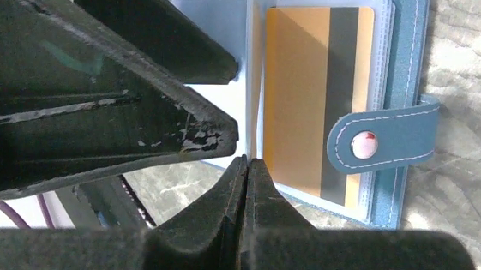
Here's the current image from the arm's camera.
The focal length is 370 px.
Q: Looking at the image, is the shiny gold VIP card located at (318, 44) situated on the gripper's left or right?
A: right
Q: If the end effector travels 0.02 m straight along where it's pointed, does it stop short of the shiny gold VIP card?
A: yep
